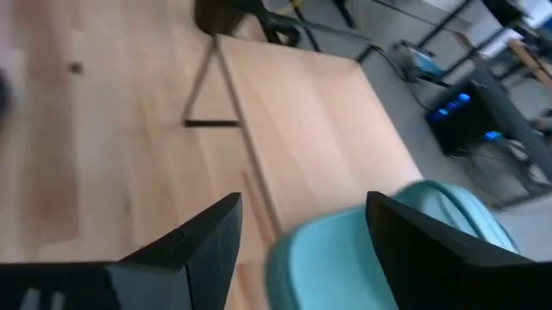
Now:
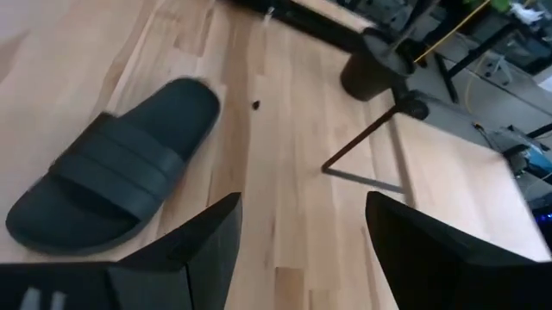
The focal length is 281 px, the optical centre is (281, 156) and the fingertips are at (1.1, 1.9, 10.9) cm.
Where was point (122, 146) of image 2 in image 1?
out of view
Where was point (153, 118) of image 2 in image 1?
out of view
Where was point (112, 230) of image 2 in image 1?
out of view
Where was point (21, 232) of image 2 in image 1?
out of view
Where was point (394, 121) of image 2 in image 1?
[219, 46]
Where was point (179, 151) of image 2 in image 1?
out of view
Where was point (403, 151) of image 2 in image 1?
[231, 79]
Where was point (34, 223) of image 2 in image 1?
out of view
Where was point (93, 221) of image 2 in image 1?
out of view
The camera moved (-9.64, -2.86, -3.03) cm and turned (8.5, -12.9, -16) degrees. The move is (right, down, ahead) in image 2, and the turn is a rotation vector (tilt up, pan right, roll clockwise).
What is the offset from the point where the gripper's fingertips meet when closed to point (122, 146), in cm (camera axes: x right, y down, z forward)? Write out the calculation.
In image 1: out of view, so can't triangulate
Depth ≈ 24.5 cm
Right of the camera = (x − centre x) × depth ÷ focal length = (122 − 281) × 24.5 ÷ 281 = -13.9 cm
Down from the camera = (y − centre y) × depth ÷ focal length = (146 − 156) × 24.5 ÷ 281 = -0.9 cm
From the fingertips = (right, down, depth) − fingertips = (-13.9, -0.9, 24.5) − (1.1, 1.9, 10.9) = (-15.0, -2.8, 13.6) cm
Between the fingers? no
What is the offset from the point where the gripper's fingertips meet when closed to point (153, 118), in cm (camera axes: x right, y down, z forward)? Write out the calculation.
In image 1: out of view, so can't triangulate
Depth ≈ 29.8 cm
Right of the camera = (x − centre x) × depth ÷ focal length = (153 − 281) × 29.8 ÷ 281 = -13.6 cm
Down from the camera = (y − centre y) × depth ÷ focal length = (118 − 156) × 29.8 ÷ 281 = -4.0 cm
From the fingertips = (right, down, depth) − fingertips = (-13.6, -4.0, 29.8) − (1.1, 1.9, 10.9) = (-14.7, -5.9, 18.9) cm
Between the fingers? no
